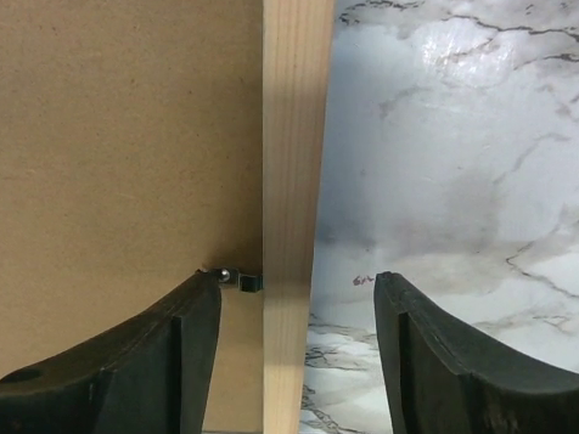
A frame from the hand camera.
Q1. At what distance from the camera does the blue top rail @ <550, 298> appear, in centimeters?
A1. I can't tell, because I don't see any blue top rail.

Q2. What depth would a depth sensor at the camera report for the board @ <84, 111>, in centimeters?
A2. 12.9 centimetres

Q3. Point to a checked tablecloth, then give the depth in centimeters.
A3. No checked tablecloth in view, so I can't say.

